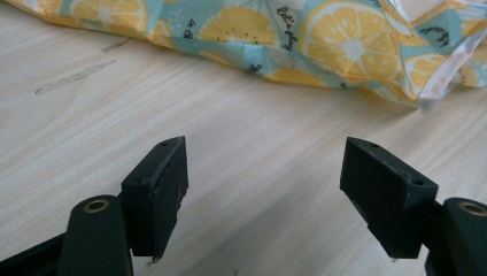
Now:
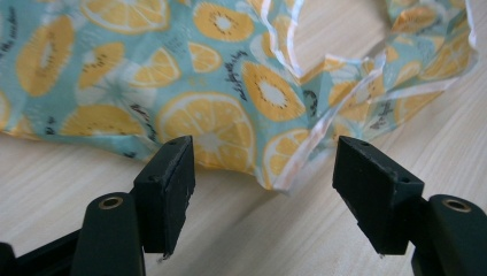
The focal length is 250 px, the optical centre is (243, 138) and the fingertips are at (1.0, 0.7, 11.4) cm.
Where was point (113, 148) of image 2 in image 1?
[242, 58]
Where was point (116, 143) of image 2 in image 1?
[247, 52]
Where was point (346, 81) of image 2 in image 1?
[476, 18]
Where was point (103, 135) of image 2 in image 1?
[238, 42]
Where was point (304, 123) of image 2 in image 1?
[436, 51]
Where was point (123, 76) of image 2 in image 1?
out of view
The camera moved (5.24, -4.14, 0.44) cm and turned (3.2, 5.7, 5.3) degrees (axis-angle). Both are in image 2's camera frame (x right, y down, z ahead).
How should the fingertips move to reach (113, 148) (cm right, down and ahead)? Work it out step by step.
Same point in image 1: (242, 58)
Lens distortion: small
With the camera's turn undone = (242, 58) rotated by (-3.2, -5.7, -5.3) degrees = (211, 74)
Parallax in x = 211 - 113 = 98 px
Pixels from centre = 211 - 243 = -32 px
Depth = (focal length × move right - pixels from centre × move ahead) / parallax = (250 × 5.24 - (-32) × 0.44) / 98 = (1310 - (-14.08)) / 98 = 1324.08 / 98 = 13.5 cm
Right of the camera = (x - centre x) × depth / focal length = (113 - 243) × 13.5 / 250 = -7.0 cm
Down from the camera = (y - centre y) × depth / focal length = (148 - 138) × 13.5 / 250 = 0.5 cm
From the fingertips = (right, down, depth) - fingertips = (-7.0, 0.5, 13.5) - (1.0, 0.7, 11.4) = (-8.0, -0.2, 2.1) cm
Between the fingers? no
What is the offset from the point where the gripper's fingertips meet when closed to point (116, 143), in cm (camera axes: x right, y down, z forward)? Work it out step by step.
Same point in image 1: (247, 52)
Lens distortion: small
With the camera's turn undone = (247, 52) rotated by (-3.2, -5.7, -5.3) degrees = (215, 68)
Parallax in x = 215 - 116 = 99 px
Pixels from centre = 215 - 243 = -28 px
Depth = (focal length × move right - pixels from centre × move ahead) / parallax = (250 × 5.24 - (-28) × 0.44) / 99 = (1310 - (-12.32)) / 99 = 1322.32 / 99 = 13.4 cm
Right of the camera = (x - centre x) × depth / focal length = (116 - 243) × 13.4 / 250 = -6.8 cm
Down from the camera = (y - centre y) × depth / focal length = (143 - 138) × 13.4 / 250 = 0.3 cm
From the fingertips = (right, down, depth) - fingertips = (-6.8, 0.3, 13.4) - (1.0, 0.7, 11.4) = (-7.8, -0.4, 2.0) cm
Between the fingers? no
